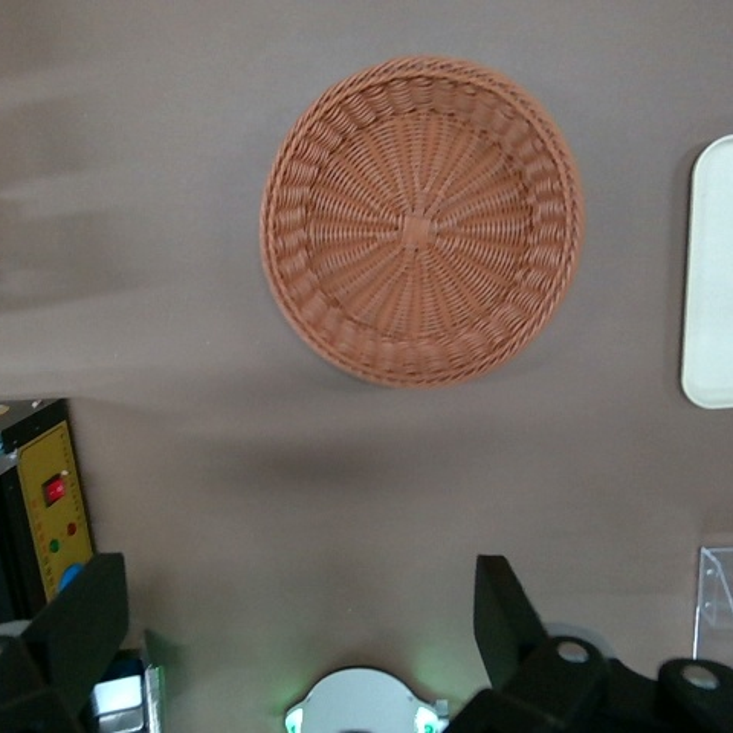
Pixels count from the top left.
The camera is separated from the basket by 0.573 m.
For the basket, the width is 0.288 m.
